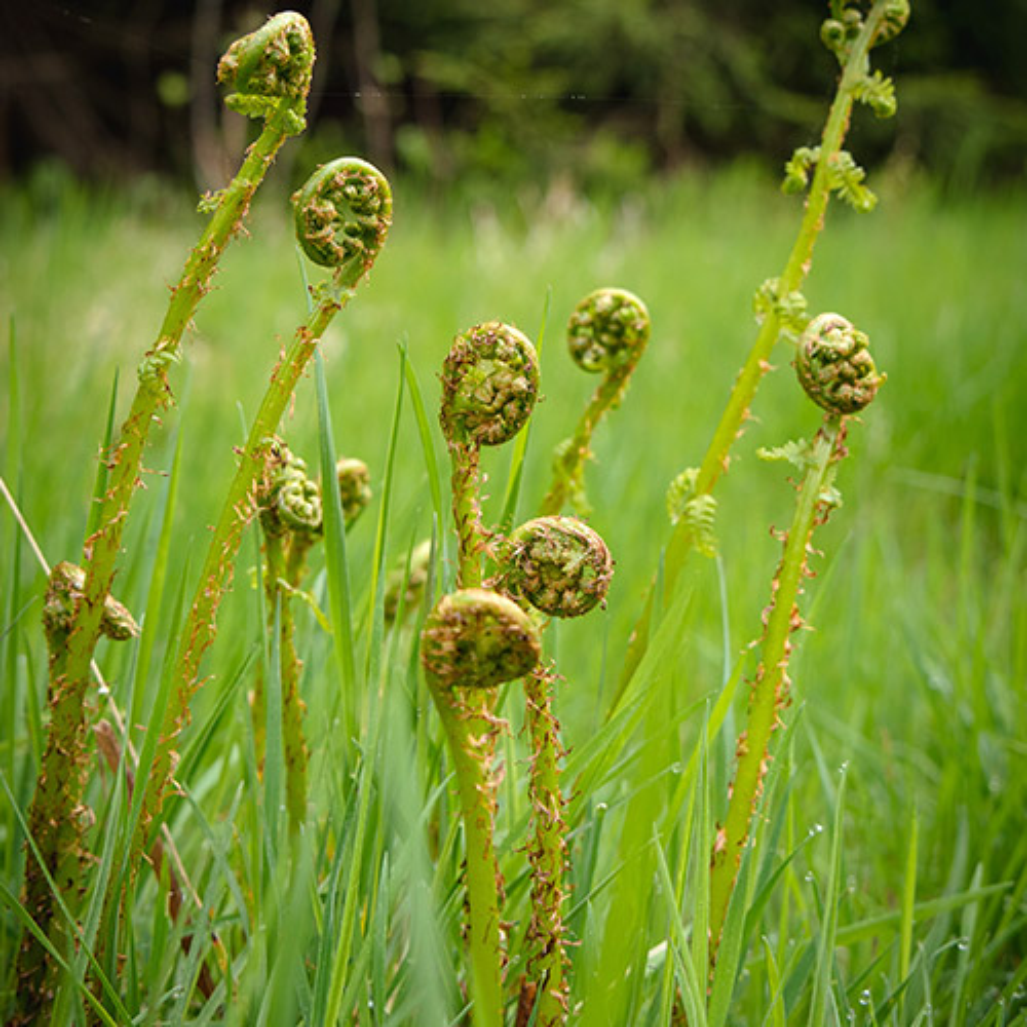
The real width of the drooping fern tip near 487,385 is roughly 2.6 cm.
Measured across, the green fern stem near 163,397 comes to 0.9 cm.
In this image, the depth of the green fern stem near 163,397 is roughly 48.6 cm.
